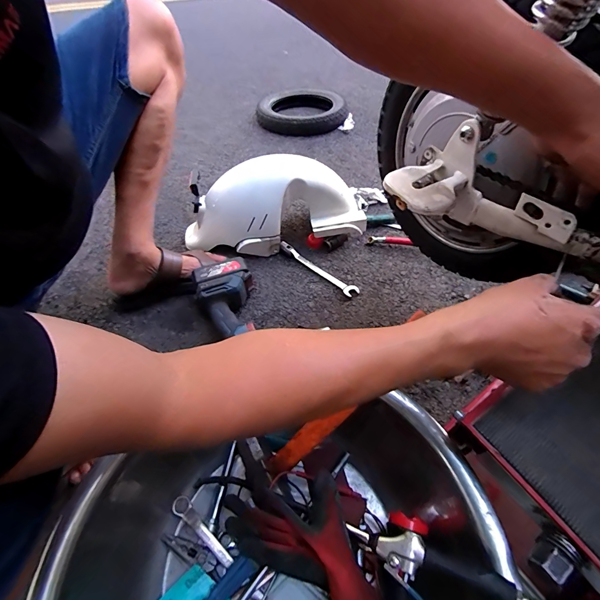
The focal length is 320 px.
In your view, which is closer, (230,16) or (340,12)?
(340,12)

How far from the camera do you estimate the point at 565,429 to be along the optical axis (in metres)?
0.304

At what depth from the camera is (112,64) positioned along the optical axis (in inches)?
18.63

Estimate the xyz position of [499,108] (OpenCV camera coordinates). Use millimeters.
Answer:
(169, -163, 274)

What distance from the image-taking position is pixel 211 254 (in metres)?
0.719

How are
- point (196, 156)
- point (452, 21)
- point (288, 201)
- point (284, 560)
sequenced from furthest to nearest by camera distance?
1. point (196, 156)
2. point (288, 201)
3. point (284, 560)
4. point (452, 21)

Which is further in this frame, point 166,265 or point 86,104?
point 166,265

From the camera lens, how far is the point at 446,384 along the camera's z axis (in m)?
0.550

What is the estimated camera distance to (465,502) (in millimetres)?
330

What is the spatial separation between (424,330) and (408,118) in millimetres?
411

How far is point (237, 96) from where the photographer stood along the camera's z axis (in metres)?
1.458

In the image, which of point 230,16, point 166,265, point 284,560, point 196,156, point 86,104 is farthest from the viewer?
point 230,16

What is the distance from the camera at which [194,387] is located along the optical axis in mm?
234

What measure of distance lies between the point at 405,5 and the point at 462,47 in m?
0.055

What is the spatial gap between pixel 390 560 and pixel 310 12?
48.5 centimetres

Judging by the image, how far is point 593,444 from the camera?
29.8cm

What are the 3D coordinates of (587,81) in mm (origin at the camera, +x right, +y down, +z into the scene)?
(213, -162, 239)

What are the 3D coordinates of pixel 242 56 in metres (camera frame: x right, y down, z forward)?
(-0.280, -1.181, 1.562)

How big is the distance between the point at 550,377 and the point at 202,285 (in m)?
0.534

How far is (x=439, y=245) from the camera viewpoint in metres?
0.571

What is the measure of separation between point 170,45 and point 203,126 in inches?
31.85

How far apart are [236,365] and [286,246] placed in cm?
53.8

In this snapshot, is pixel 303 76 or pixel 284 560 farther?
pixel 303 76
